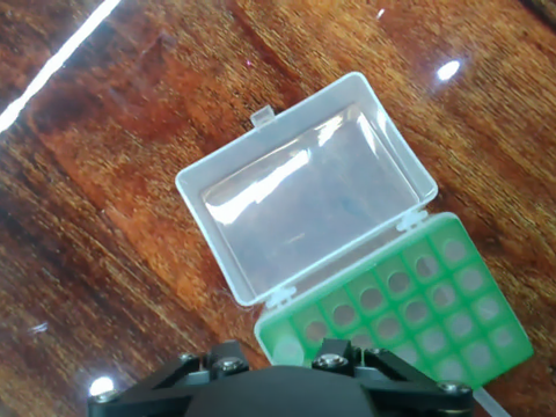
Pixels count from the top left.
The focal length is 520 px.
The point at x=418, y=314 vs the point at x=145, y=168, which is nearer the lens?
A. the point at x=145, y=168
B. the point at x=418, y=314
B
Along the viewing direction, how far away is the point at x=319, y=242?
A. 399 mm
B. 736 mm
A
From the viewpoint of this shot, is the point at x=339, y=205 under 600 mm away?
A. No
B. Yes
B
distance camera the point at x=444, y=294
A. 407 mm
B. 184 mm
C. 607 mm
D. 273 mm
D
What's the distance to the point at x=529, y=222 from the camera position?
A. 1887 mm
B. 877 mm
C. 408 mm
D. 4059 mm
C
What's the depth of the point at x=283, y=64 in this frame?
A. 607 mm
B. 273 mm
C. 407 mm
C
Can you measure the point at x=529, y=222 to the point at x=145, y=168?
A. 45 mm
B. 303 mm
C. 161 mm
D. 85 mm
B
